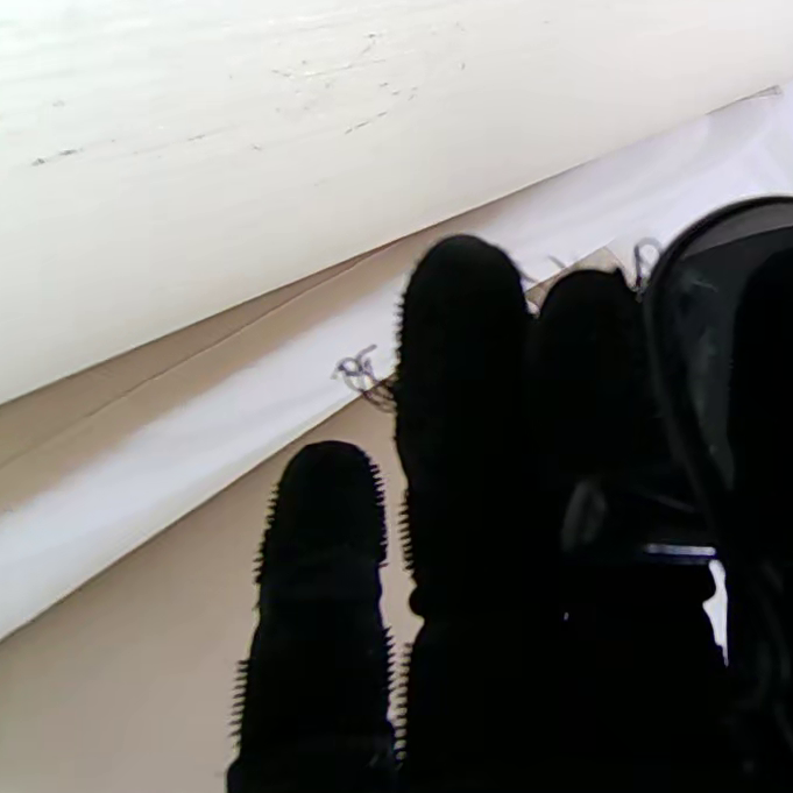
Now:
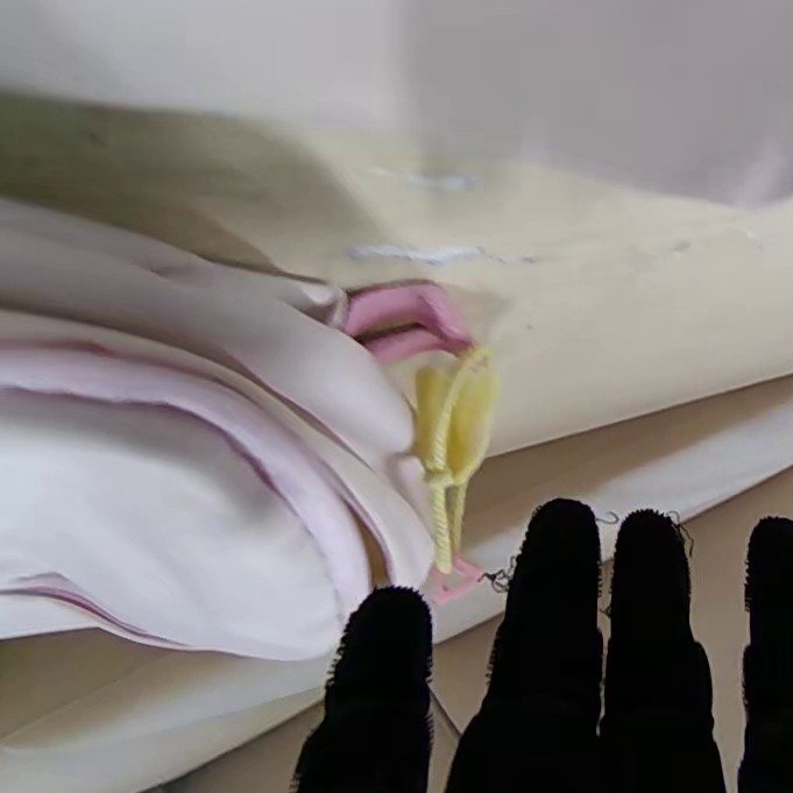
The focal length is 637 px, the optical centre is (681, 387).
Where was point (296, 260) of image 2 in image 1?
out of view
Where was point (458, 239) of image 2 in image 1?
out of view
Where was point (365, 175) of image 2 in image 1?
out of view
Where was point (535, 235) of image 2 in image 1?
out of view
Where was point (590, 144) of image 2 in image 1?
out of view
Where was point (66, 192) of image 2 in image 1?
out of view
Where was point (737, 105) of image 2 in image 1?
out of view
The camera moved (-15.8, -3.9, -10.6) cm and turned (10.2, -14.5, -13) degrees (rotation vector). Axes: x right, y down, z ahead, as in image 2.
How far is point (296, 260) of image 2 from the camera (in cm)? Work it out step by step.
In image 1: out of view, so can't triangulate
Depth ≈ 16.7 cm
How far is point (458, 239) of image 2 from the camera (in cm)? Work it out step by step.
In image 1: out of view, so can't triangulate
Depth ≈ 18.7 cm
